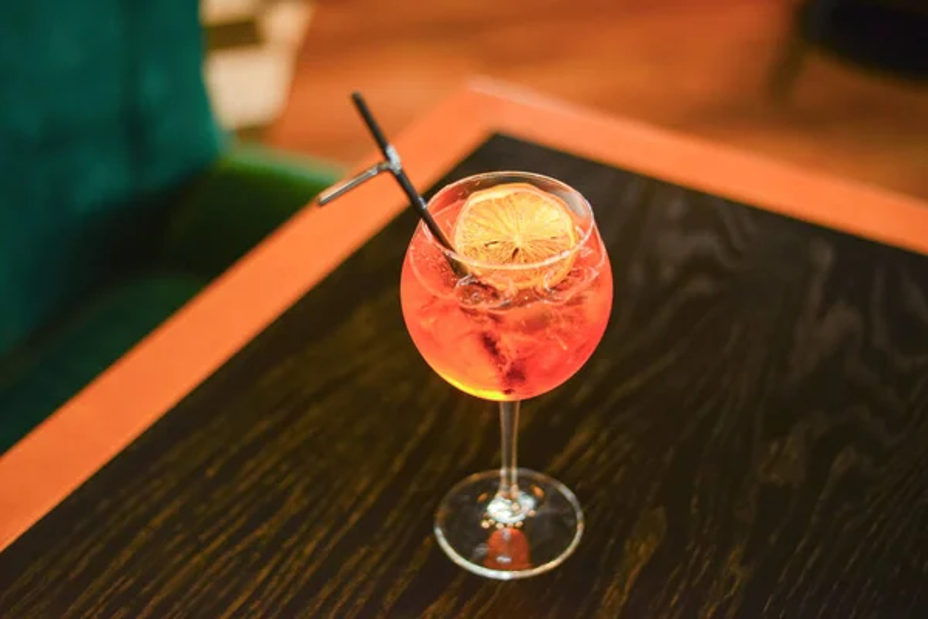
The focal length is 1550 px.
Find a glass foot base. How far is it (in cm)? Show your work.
Location: (509, 525)
Endpoints: (435, 526), (582, 523)
Size in the image = √((582 - 435)² + (526 - 523)²) = 147 px
Physical size ≈ 7.9 cm
Distance = focal length · physical size / size in the image = 1550 · 7.9 / 147 = 83.3 cm
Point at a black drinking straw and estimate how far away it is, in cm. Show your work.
Location: (398, 175)
Endpoints: (351, 93), (463, 274)
Size in the image = √((463 - 351)² + (274 - 93)²) = 213 px
Physical size ≈ 10.2 cm
Distance = focal length · physical size / size in the image = 1550 · 10.2 / 213 = 74.2 cm
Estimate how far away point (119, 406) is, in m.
0.894
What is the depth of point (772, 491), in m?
0.843
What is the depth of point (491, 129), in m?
1.143
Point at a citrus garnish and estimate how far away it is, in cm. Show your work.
Location: (517, 232)
Endpoints: (460, 214), (573, 256)
Size in the image = √((573 - 460)² + (256 - 214)²) = 121 px
Physical size ≈ 5.8 cm
Distance = focal length · physical size / size in the image = 1550 · 5.8 / 121 = 74.3 cm
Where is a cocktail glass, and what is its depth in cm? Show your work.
Location: (506, 367)
Endpoints: (506, 172), (509, 577)
Size in the image = √((509 - 506)² + (577 - 172)²) = 405 px
Physical size ≈ 19.8 cm
Distance = focal length · physical size / size in the image = 1550 · 19.8 / 405 = 75.8 cm
